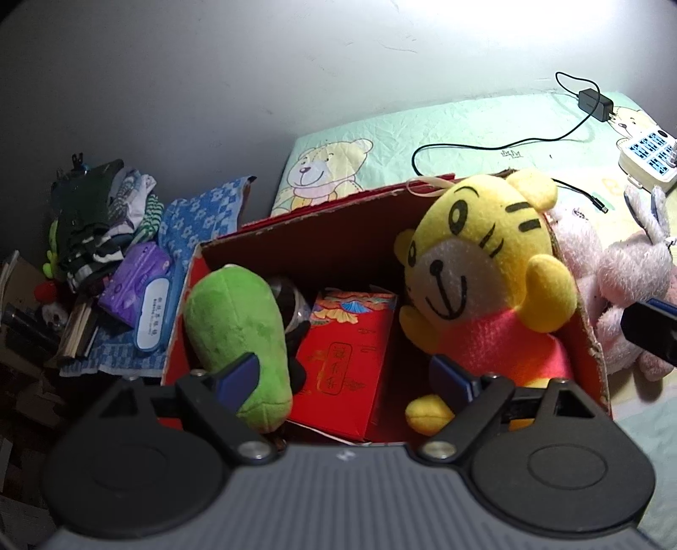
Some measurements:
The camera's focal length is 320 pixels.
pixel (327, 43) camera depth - 17in.
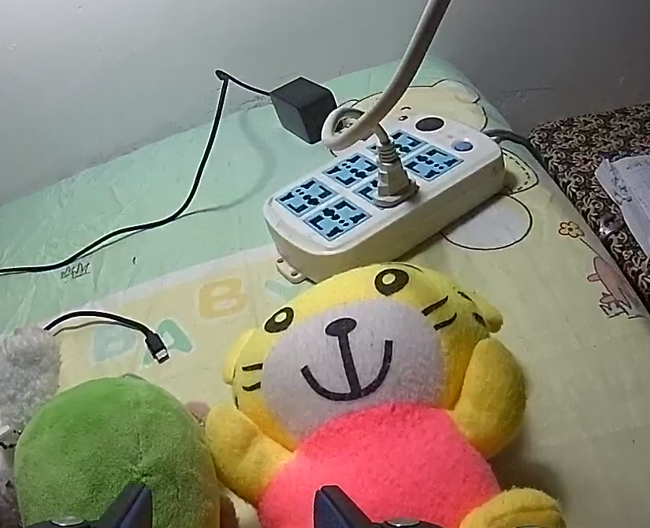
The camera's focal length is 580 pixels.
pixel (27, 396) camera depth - 9in.
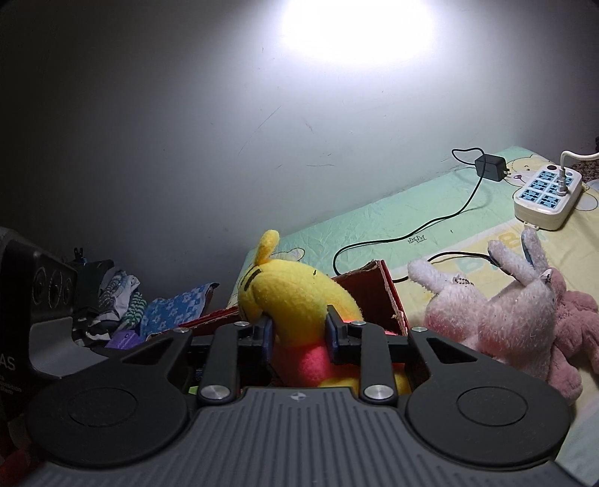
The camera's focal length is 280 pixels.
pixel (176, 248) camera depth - 29in.
